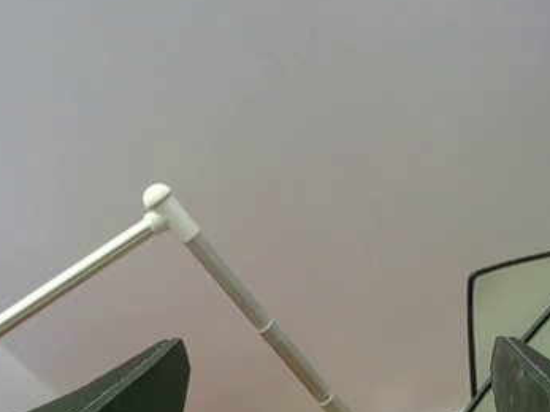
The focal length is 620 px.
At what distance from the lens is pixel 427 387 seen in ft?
3.066

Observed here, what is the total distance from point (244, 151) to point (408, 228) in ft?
0.785

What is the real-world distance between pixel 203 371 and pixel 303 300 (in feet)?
0.798

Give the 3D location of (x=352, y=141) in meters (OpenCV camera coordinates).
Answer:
(0.099, -0.080, 0.795)

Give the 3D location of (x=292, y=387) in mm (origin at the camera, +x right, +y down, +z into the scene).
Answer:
(28, 298, 1008)

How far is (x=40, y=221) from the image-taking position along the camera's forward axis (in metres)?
0.986

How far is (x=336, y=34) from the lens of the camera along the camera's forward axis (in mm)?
742

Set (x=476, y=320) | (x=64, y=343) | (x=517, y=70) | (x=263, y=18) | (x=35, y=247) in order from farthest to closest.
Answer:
(x=64, y=343), (x=35, y=247), (x=263, y=18), (x=517, y=70), (x=476, y=320)

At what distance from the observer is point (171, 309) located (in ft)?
3.276

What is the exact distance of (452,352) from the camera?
35.14 inches

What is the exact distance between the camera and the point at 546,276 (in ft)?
1.282

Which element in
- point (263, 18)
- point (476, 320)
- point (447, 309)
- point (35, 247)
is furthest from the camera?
point (35, 247)

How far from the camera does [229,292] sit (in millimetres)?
684

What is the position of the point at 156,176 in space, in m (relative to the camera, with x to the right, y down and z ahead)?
(-0.161, -0.038, 0.896)

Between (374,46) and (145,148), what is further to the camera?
(145,148)

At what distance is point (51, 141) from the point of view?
0.917 meters

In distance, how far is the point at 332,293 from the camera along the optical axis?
2.971 feet

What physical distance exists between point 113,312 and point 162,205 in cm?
44.6

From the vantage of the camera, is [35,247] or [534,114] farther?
[35,247]

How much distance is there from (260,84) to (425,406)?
0.557 meters

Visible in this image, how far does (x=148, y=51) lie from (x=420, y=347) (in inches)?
21.80

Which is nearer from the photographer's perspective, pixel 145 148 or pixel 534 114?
pixel 534 114

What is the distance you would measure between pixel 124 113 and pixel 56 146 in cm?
12.4
